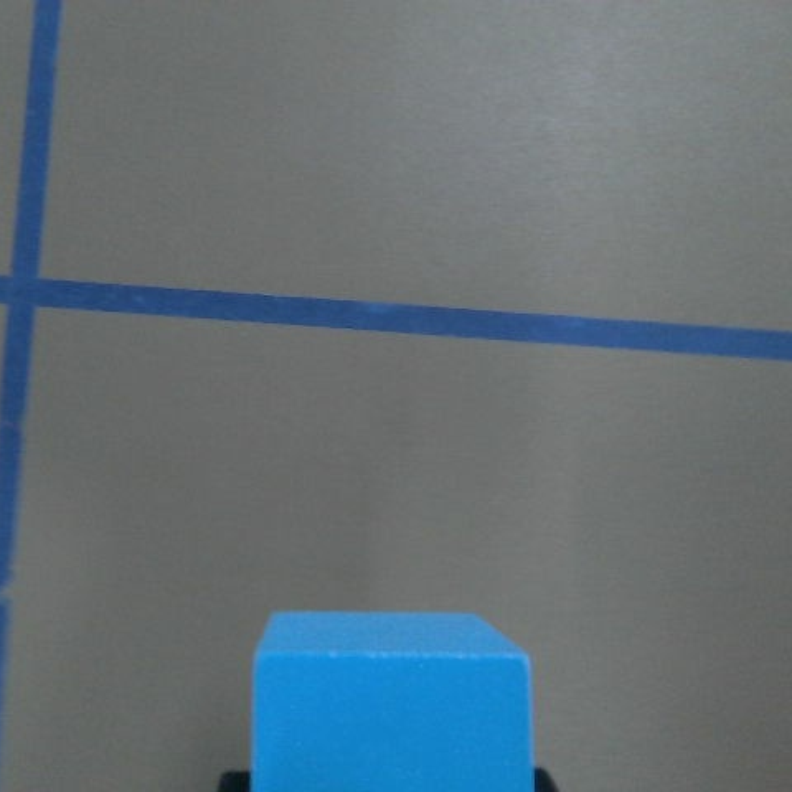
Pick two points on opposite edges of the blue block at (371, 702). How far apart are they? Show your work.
Physical size ≈ 5.1 cm
Edge pixels: (253, 702), (532, 702)
Size in pixels = 532 - 253 = 279 px
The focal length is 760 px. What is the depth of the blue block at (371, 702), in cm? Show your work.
Depth = focal length · physical size / size in pixels = 760 · 5.1 / 279 = 13.9 cm
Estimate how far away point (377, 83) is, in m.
0.268
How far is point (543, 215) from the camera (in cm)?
26.3
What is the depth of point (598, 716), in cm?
24.8
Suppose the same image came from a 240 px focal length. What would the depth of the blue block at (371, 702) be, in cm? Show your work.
Depth = focal length · physical size / size in pixels = 240 · 5.1 / 279 = 4.4 cm
